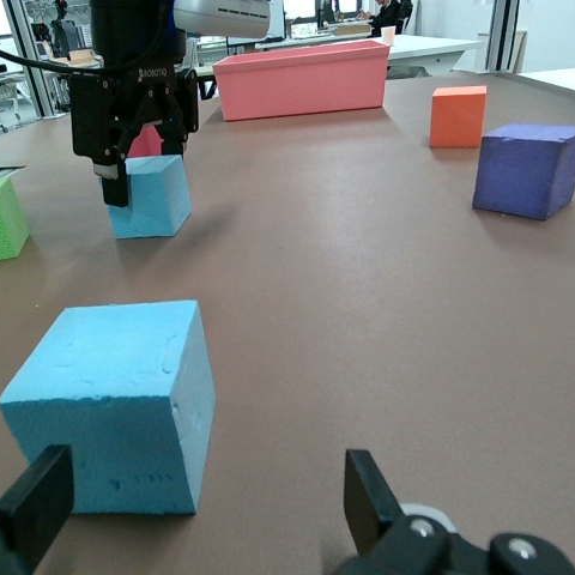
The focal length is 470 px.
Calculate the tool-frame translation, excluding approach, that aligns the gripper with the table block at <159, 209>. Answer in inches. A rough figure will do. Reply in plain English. In the gripper frame, pointing the fingers straight at the table block at <159, 209> calls for a shift of 2 in to the left and 4 in up.
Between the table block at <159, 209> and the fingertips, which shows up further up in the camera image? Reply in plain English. In the camera image, the table block at <159, 209> appears further up.
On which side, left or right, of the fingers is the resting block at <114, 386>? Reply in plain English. Relative to the end effector, the resting block at <114, 386> falls on the left.
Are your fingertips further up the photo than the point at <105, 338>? No.
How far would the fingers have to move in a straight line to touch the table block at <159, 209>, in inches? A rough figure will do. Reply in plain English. The gap between the jaw tips and the table block at <159, 209> is about 11 in.
